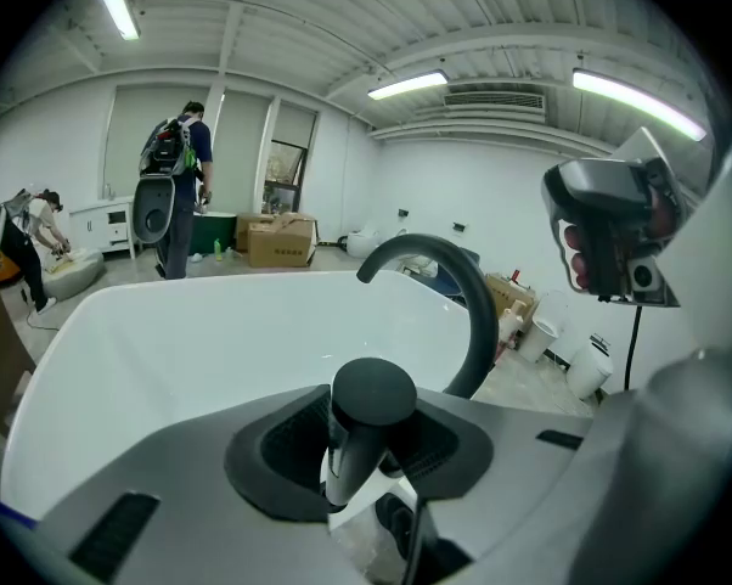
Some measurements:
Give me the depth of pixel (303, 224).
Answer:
About 2.01 m.
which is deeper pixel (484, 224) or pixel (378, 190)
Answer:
Pixel (378, 190).
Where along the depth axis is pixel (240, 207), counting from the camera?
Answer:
About 2.43 m.
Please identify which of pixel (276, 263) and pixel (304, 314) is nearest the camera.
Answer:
Pixel (304, 314).
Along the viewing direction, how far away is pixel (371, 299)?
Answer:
About 1.01 m.
